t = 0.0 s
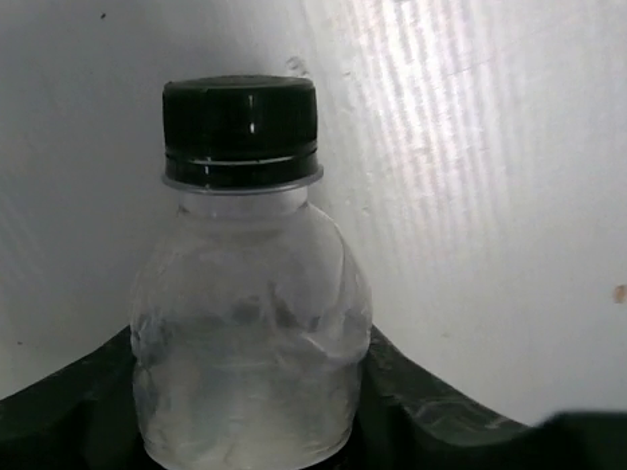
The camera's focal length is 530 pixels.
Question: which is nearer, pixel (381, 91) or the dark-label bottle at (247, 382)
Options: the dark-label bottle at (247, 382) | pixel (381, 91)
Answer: the dark-label bottle at (247, 382)

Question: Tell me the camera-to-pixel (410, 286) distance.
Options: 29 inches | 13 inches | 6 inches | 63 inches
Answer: 6 inches

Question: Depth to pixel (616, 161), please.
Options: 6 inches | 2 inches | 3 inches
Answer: 6 inches

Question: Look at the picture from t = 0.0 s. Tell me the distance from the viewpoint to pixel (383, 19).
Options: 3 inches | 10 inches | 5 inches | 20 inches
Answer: 5 inches

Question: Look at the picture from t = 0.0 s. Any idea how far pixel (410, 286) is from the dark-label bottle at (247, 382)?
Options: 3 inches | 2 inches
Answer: 3 inches

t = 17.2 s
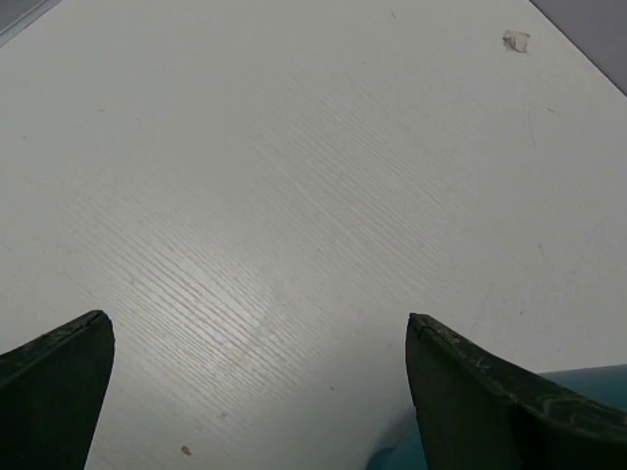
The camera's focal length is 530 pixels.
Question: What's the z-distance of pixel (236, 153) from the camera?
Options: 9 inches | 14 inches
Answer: 14 inches

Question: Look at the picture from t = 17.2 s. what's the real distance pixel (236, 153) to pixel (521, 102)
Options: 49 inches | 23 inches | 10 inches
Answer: 10 inches

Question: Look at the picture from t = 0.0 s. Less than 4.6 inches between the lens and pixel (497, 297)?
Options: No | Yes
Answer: No

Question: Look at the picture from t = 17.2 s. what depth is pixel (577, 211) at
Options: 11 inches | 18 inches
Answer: 18 inches

